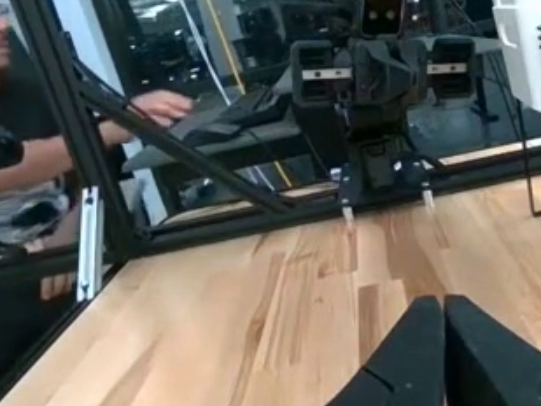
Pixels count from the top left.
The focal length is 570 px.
Find which of pixel (519, 319) and pixel (102, 153) lies farther from the camera. -> Pixel (102, 153)
Is pixel (408, 193) more than 49 inches from where the picture was taken? -> No
Tell me the distance from the viewpoint to pixel (492, 251). Use inches. -> 21.2 inches
How far is pixel (305, 186) from me, looking through this camera (inches)? -> 35.1 inches
What is the distance between pixel (102, 153) and pixel (519, 319), measured point to point (inches)? -> 23.0 inches
Please report the distance between the lens and pixel (14, 368). Use inches. -> 23.4 inches
What's the depth of pixel (167, 16) in this frame (inches)? -> 139.8 inches
